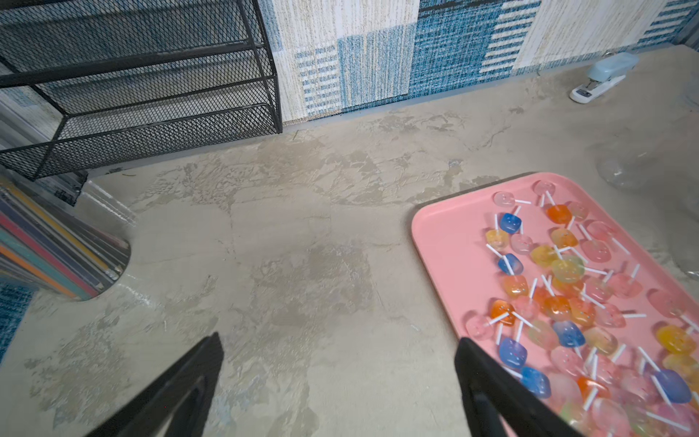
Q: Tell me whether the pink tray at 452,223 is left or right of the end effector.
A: right
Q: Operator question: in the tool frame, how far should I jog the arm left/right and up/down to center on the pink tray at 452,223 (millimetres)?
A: 143 right; 62 down
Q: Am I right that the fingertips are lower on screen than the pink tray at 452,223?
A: yes
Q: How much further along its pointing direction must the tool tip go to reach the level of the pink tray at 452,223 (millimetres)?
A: 204
